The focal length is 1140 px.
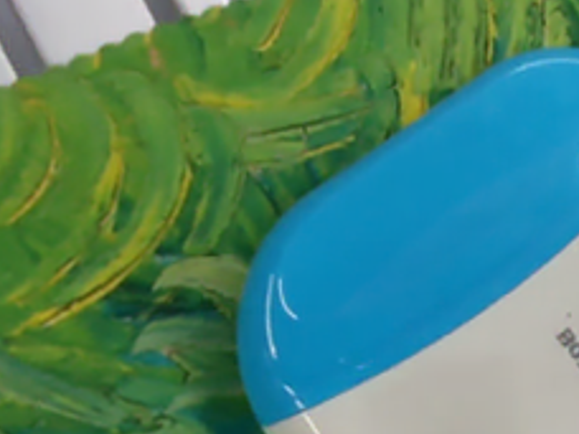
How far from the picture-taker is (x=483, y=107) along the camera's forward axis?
315 mm

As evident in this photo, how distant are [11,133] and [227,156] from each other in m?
0.055

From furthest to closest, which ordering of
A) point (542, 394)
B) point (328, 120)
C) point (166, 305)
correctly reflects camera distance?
point (328, 120), point (166, 305), point (542, 394)

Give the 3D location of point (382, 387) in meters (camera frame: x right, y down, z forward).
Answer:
(0.023, 0.043, 0.287)

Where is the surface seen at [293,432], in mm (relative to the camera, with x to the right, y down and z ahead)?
(1, 54, 287)

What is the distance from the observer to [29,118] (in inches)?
12.45

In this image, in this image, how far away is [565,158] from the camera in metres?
0.311

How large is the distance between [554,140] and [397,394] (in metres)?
0.085

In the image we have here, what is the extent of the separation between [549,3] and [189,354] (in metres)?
0.155

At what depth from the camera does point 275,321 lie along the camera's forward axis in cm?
29.1

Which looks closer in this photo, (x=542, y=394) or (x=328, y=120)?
(x=542, y=394)

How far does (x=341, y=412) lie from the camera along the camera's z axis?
286 mm

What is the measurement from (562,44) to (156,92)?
0.408 feet

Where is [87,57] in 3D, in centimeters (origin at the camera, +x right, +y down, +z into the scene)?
(-5.4, -4.3, 32.3)

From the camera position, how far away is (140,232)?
314 mm

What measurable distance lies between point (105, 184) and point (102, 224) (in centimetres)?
1.1

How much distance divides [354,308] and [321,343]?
0.041 feet

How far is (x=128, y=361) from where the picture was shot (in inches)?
12.02

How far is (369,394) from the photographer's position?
0.287m

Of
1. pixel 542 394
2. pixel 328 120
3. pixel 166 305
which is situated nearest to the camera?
pixel 542 394

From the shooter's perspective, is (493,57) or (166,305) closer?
(166,305)

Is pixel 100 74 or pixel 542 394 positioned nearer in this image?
pixel 542 394

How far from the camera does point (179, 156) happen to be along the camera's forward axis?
321 millimetres
